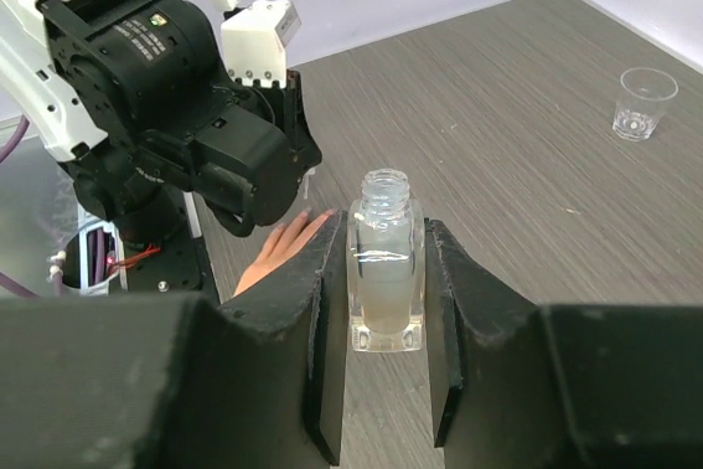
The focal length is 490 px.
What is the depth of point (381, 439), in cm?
38.4
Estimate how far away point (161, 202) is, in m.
0.491
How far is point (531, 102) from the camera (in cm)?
66.4
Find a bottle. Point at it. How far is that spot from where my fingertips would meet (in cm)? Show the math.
Where the fingertips would meet: pixel (389, 230), depth ~ 14.9 cm
Bottle: pixel (387, 221), depth ~ 12.5 cm
Ahead = object depth - fingertip depth = 12.5 - 14.9 = -2.4 cm
Right of the fingertips ~ 0.0 cm
Down from the fingertips ~ -0.5 cm
Total distance = sqrt(ahead**2 + right**2 + down**2) = sqrt((-2.4)**2 + 0.0**2 + (-0.5)**2) = 2.5 cm
